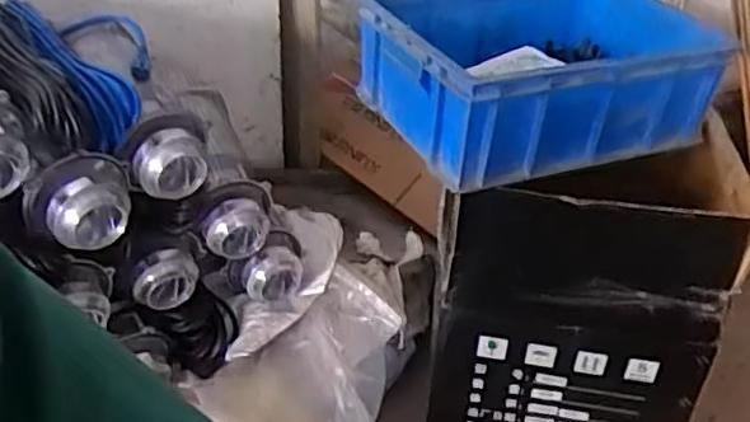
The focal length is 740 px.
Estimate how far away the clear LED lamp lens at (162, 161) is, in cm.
90.9
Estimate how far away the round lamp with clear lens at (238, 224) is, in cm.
102.3
